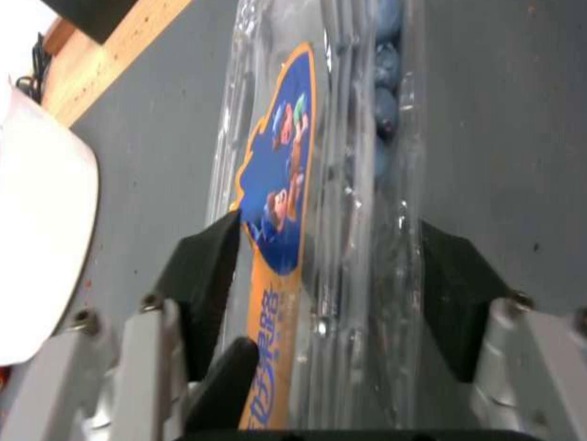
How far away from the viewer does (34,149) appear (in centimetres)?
26.4

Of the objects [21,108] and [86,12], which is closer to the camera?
[21,108]

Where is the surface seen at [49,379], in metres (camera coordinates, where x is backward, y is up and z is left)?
(-0.060, -0.024, 0.048)

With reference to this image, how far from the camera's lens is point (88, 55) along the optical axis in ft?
1.515

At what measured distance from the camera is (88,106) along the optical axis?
41.0 cm

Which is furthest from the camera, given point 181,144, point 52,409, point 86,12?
point 86,12

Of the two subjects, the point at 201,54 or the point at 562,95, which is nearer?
the point at 562,95

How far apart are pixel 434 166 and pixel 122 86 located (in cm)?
35.7

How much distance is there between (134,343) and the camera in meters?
0.067

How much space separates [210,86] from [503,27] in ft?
0.667

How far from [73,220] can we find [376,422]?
0.299 m

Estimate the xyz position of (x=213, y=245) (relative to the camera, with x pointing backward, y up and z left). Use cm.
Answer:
(-9.8, -0.6, 2.5)

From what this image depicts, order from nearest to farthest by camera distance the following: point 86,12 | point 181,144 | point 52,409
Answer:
point 52,409, point 181,144, point 86,12

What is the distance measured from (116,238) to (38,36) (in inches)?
20.05

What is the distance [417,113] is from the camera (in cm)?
15.0

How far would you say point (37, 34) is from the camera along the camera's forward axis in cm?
57.5

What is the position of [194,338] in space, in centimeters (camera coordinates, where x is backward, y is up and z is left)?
(-7.8, -2.3, 2.5)

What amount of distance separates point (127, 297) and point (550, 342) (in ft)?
0.874

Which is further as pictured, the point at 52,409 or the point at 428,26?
the point at 428,26

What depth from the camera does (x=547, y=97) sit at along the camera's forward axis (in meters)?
0.121

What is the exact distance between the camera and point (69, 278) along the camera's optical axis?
0.288 m

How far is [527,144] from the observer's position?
12.1cm

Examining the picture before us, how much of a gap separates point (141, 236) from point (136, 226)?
0.049 feet
